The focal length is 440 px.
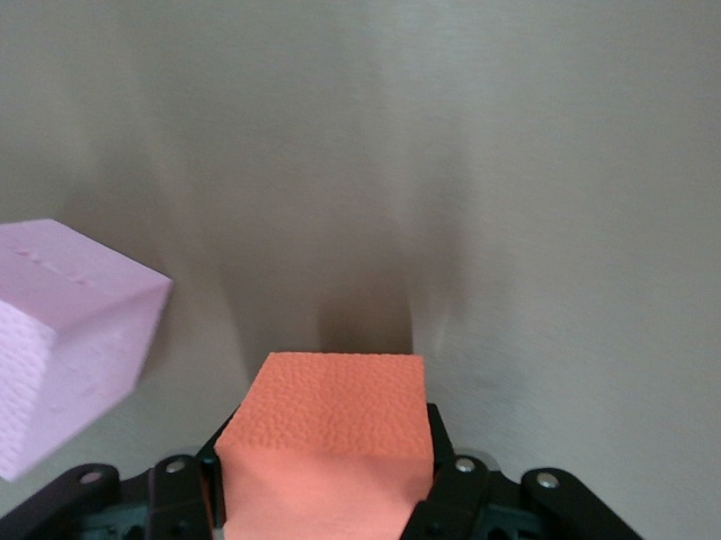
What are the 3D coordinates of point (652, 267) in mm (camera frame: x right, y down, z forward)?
(110, -3, 164)

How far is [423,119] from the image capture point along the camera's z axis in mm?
159

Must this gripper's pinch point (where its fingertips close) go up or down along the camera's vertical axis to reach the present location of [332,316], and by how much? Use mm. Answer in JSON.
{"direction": "up", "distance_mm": 45}

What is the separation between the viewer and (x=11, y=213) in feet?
0.612

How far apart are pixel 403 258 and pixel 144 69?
12.3cm

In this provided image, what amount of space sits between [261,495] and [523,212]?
5.12 inches

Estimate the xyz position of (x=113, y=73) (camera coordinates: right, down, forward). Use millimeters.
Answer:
(-97, -78, 167)

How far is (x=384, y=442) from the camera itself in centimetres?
11.9

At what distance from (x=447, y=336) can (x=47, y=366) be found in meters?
0.139

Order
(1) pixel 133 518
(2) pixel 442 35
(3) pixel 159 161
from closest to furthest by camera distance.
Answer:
(1) pixel 133 518 < (2) pixel 442 35 < (3) pixel 159 161

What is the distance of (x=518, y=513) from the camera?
4.04 inches

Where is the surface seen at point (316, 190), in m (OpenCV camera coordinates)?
(-0.019, -0.033, 0.170)

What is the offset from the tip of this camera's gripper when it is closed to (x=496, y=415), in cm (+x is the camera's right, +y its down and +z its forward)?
(6.7, -0.2, 2.2)

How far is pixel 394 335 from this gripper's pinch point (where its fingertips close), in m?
0.047

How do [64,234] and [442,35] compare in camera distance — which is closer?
[442,35]

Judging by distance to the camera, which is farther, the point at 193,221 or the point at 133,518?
the point at 193,221

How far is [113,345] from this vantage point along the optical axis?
6.44 inches

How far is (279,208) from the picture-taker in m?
0.173

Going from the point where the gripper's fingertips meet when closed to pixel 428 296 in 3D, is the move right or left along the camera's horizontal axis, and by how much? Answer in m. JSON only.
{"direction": "right", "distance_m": 0.036}

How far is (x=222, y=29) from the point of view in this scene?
159 millimetres

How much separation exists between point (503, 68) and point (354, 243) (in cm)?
8.3

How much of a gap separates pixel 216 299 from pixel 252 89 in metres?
0.086

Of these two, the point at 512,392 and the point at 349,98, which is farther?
the point at 512,392

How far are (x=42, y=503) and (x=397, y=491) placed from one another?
8.3cm

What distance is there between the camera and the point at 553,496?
0.328 feet

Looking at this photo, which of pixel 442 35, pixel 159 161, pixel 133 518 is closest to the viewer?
pixel 133 518

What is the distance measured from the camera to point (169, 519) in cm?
8.6
